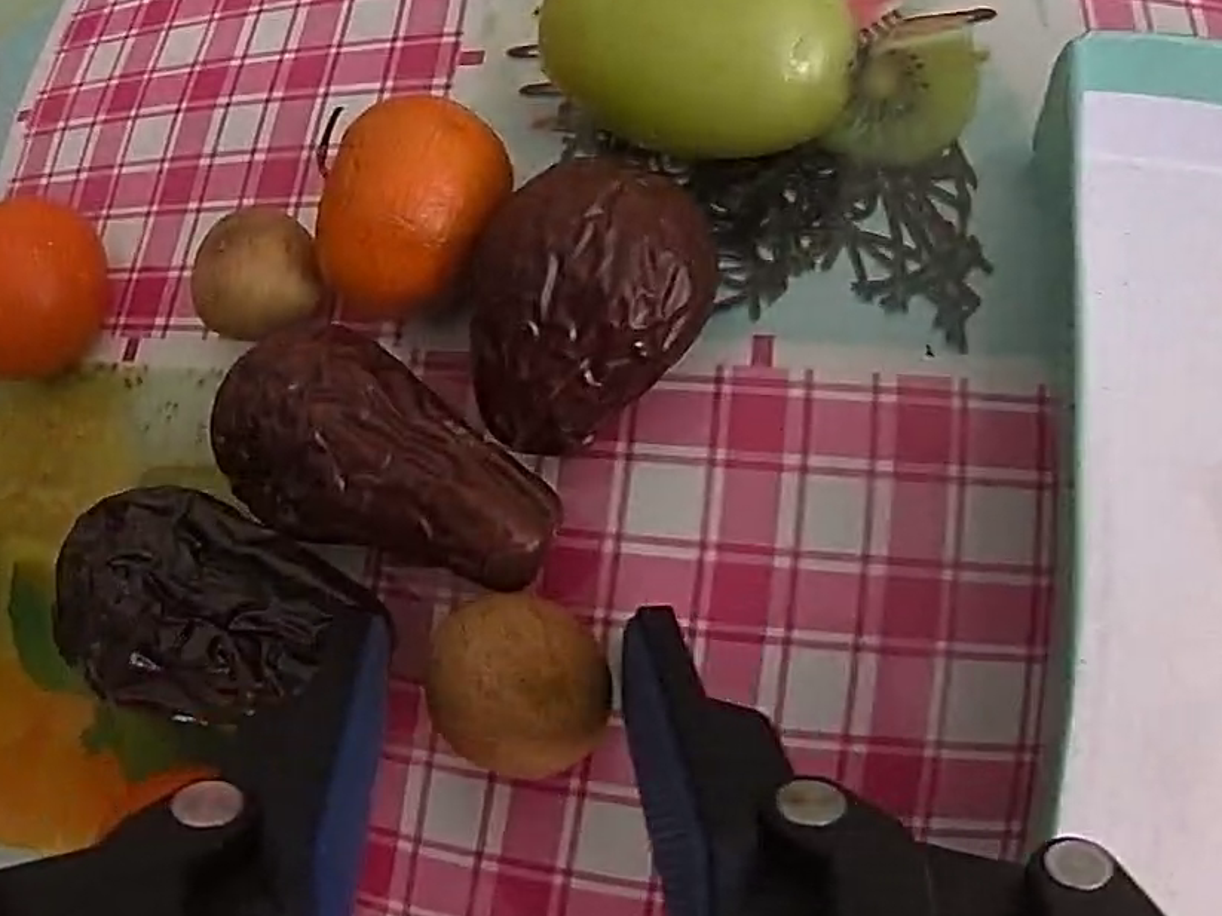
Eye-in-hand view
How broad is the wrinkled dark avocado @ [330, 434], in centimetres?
Just about 3cm.
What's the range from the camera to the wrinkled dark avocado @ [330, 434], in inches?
Somewhere near 5in.
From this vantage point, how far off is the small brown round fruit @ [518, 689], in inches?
Roughly 5in from the viewpoint.
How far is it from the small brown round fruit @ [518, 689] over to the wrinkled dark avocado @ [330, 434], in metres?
Just about 0.04m.
